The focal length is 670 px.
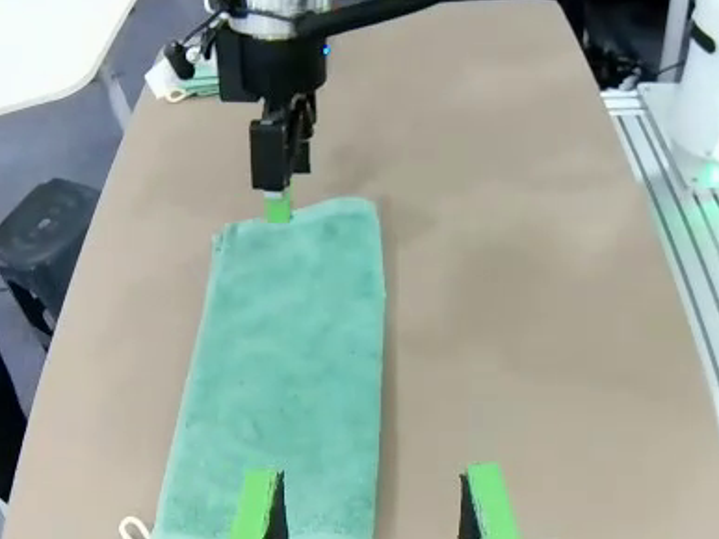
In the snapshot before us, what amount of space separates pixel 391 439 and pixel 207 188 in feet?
1.211

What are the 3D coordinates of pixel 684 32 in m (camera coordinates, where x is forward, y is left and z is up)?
(1.965, -1.063, 0.804)

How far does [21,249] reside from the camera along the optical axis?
4.469 feet

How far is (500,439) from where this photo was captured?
0.489 meters

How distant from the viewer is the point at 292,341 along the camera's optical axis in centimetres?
56.7

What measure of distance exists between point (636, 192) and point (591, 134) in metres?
0.099

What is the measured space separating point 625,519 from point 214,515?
30.1 centimetres

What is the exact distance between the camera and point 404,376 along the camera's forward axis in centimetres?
53.9

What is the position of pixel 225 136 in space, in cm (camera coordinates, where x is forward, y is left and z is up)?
(78.8, 15.9, 16.0)

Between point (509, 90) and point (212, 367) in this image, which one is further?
point (509, 90)

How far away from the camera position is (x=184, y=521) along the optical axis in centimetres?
47.2

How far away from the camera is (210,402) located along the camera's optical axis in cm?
53.8

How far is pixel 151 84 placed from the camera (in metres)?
0.557

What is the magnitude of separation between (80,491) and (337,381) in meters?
0.235

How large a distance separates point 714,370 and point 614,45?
6.399 feet

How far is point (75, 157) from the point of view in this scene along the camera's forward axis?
2.344m

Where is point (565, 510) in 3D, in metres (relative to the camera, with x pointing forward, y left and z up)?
(0.445, -0.148, -0.170)

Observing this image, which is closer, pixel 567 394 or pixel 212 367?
pixel 567 394

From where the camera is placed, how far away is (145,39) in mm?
2735

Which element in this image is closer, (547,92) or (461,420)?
(461,420)

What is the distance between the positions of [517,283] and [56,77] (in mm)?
821

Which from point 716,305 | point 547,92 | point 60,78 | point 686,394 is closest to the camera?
point 686,394

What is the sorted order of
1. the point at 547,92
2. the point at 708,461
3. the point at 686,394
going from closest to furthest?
the point at 708,461 → the point at 686,394 → the point at 547,92
